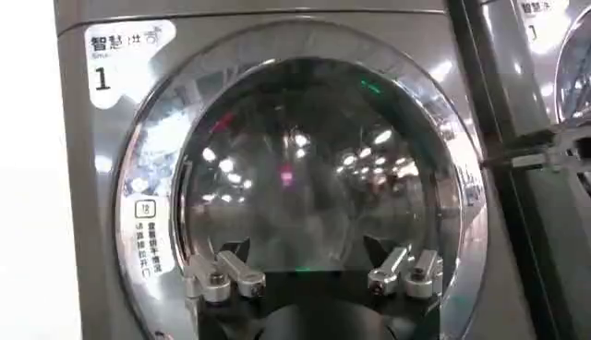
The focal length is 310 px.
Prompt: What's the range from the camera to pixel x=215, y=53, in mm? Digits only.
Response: 443

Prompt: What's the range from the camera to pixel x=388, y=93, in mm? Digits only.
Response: 489

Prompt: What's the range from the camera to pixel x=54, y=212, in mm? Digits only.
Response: 401

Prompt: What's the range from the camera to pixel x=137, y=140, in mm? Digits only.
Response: 398

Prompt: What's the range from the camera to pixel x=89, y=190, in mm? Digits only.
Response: 402

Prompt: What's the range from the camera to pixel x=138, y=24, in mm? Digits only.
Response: 433

